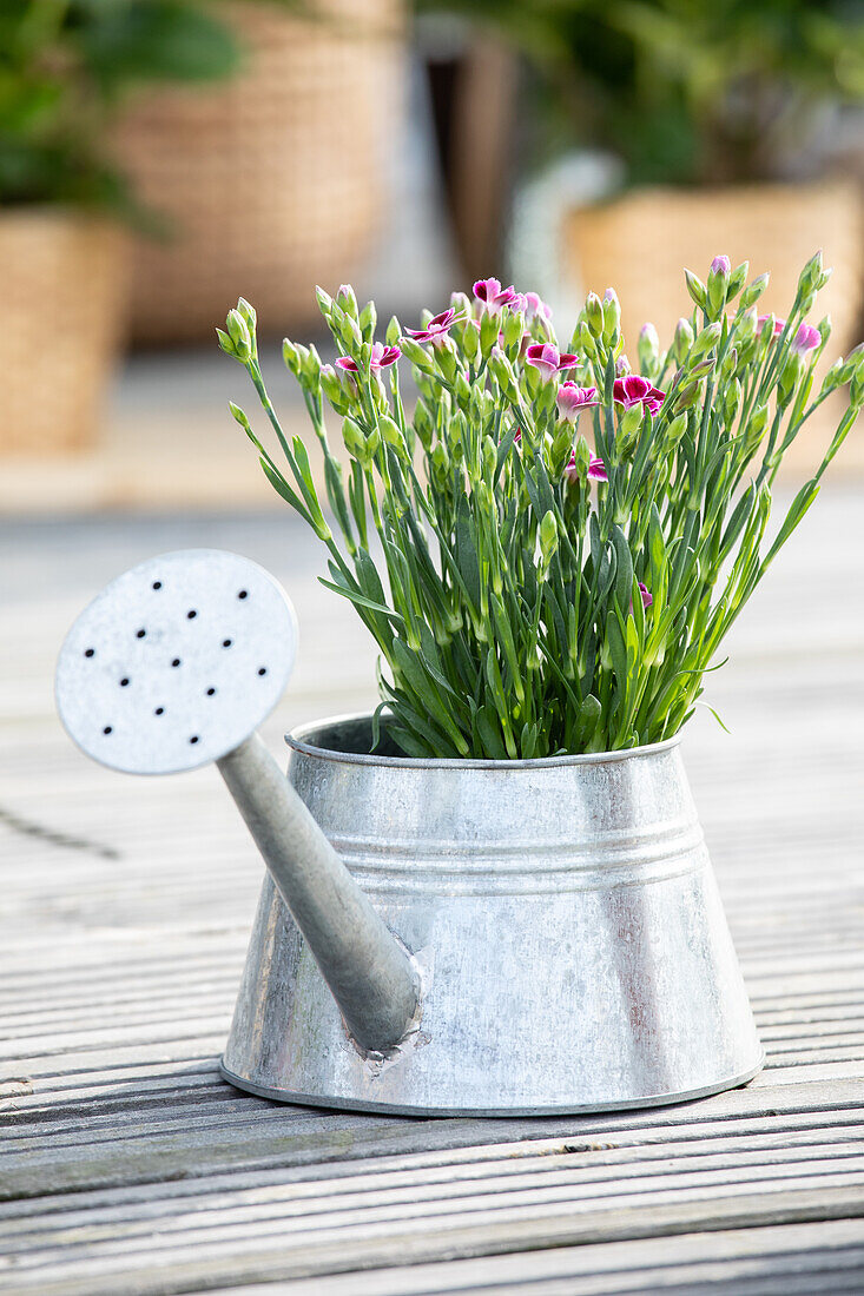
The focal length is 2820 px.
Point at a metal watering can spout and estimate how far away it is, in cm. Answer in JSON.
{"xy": [211, 705], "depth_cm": 89.2}
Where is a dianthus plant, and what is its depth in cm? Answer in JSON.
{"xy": [552, 500], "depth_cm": 96.6}
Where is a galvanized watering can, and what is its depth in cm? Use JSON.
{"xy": [421, 881], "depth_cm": 97.0}
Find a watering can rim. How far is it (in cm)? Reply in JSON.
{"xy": [452, 762], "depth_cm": 96.8}
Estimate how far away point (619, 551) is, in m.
0.96
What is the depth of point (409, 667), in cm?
98.3
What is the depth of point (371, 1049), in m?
0.96
